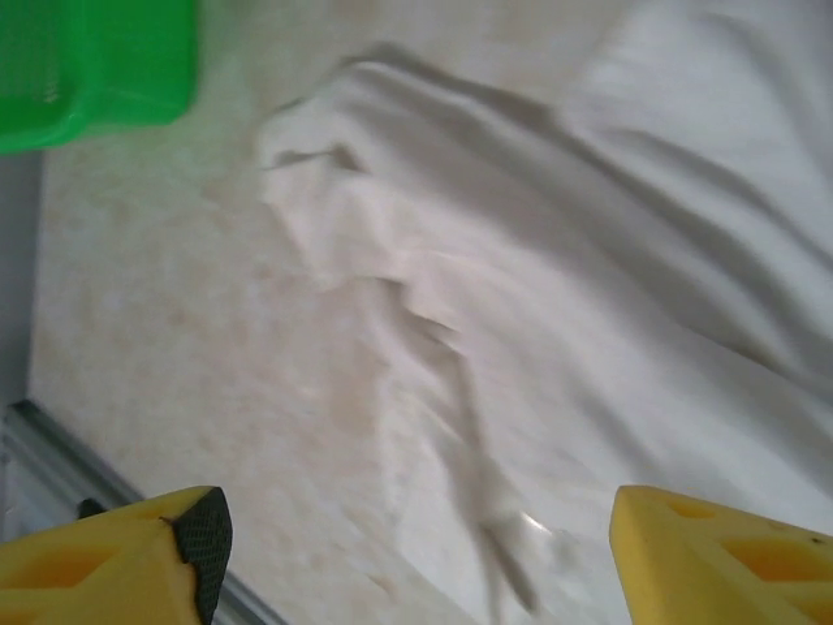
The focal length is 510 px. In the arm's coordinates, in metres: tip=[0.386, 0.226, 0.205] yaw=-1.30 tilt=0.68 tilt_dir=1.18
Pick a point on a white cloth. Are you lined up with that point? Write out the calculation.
White cloth: pixel (586, 261)
Spot straight below the gripper: (598, 389)
Gap right in the picture: about -0.008 m
Gap up in the picture: about 0.053 m
Picture right, in the arm's axes = (cos(yaw), sin(yaw)) = (cos(-1.30), sin(-1.30)) = (0.267, -0.964)
Picture up, in the arm's axes = (-sin(yaw), cos(yaw)) = (0.964, 0.267)
Move = gap right * picture right + gap up * picture up = -0.008 * (0.267, -0.964) + 0.053 * (0.964, 0.267) = (0.049, 0.022) m
New position = tip + move = (0.386, 0.226) + (0.049, 0.022) = (0.435, 0.248) m
Distance to move = sqrt(0.049^2 + 0.022^2) = 0.054 m
Lined up (within 0.02 m)? 0.054 >= 0.02, so no
